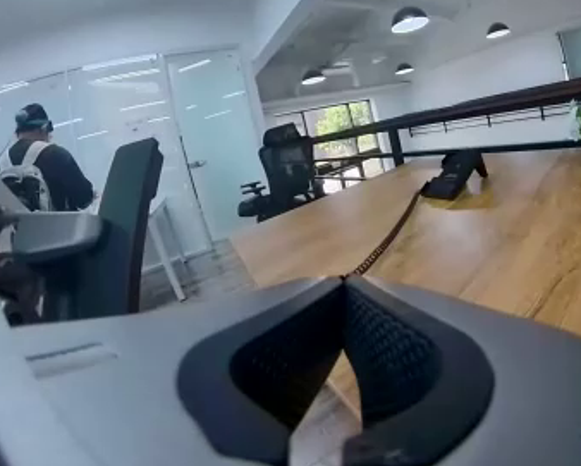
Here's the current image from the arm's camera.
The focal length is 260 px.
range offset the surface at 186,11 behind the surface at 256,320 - 8 feet.
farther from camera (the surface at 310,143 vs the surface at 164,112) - The surface at 164,112.
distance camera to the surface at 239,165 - 11 feet.
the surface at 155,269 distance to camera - 11 feet.
